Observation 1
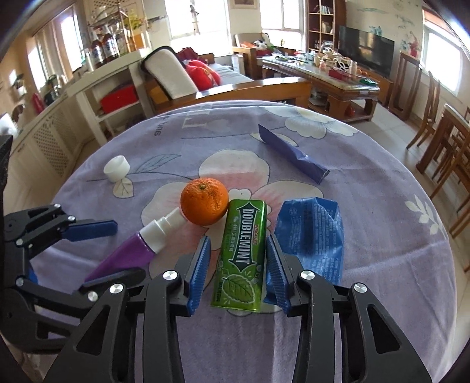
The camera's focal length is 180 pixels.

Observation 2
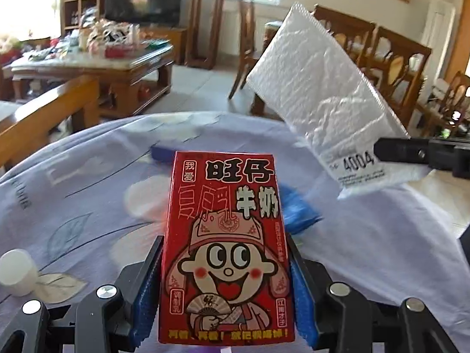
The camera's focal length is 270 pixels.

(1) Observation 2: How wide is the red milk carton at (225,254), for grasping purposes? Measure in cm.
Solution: 4.9 centimetres.
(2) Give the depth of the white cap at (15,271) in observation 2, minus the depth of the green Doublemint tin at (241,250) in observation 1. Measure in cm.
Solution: 4.1 centimetres.
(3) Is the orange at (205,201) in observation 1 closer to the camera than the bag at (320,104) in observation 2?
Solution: Yes.
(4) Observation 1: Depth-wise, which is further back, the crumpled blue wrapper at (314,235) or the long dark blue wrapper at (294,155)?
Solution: The long dark blue wrapper.
